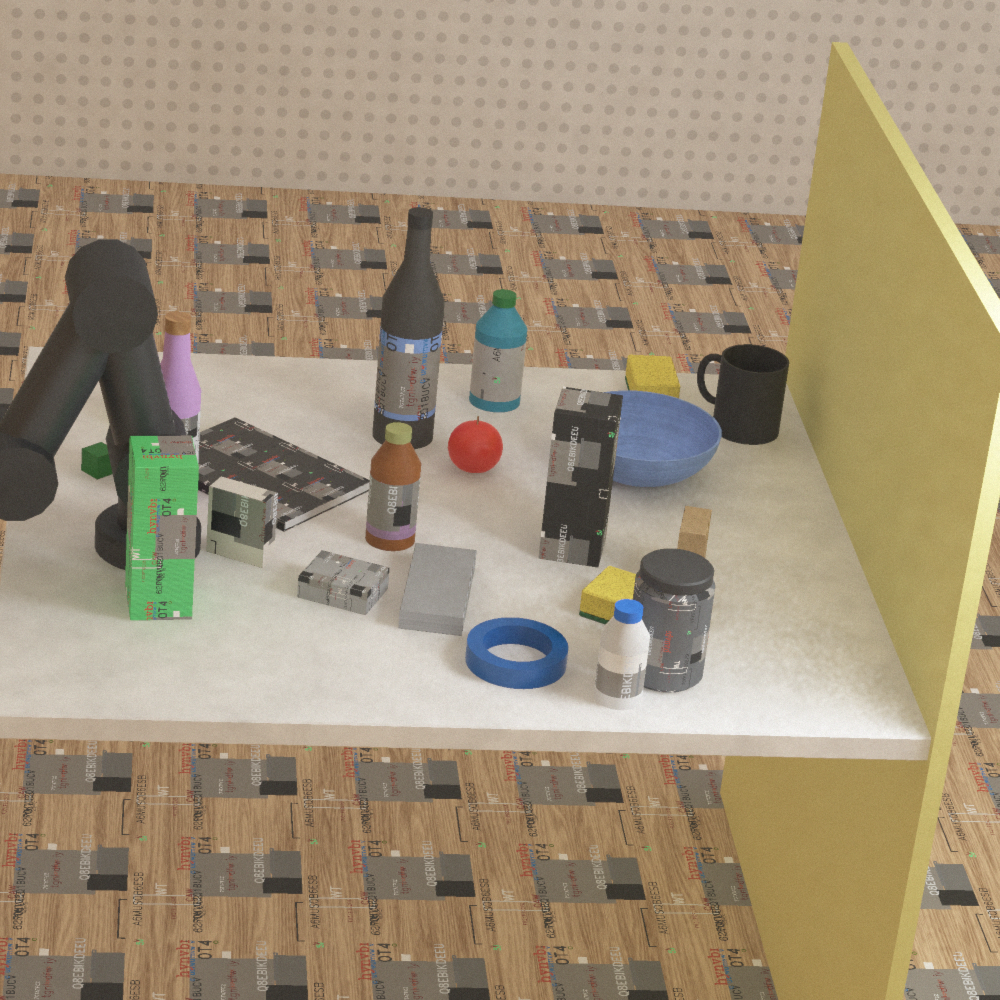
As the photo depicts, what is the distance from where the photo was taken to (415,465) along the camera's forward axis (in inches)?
128.87

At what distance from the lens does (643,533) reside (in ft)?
11.16

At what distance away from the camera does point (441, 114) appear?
5991 millimetres

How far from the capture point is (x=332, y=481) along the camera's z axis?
342.0cm

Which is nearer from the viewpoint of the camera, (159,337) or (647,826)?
(647,826)

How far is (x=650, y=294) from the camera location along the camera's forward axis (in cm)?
571.8

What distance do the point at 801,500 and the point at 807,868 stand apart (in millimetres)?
469

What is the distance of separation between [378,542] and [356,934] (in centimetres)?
70.3

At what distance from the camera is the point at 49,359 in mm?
3094

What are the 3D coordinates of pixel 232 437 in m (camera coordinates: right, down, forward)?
(-0.327, -0.076, 3.498)

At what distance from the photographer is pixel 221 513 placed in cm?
323.8

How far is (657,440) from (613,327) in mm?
1986

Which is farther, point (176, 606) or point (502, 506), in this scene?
point (502, 506)

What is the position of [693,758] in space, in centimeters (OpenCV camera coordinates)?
(28.5, 38.1, 422.4)

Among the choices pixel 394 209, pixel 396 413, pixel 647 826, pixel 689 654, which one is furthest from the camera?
pixel 394 209

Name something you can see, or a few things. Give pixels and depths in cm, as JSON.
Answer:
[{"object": "bottle", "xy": [498, 356], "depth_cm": 361.6}, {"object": "mug", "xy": [747, 392], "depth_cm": 360.2}]

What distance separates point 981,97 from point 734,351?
260.3cm

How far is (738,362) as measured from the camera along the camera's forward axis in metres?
3.67
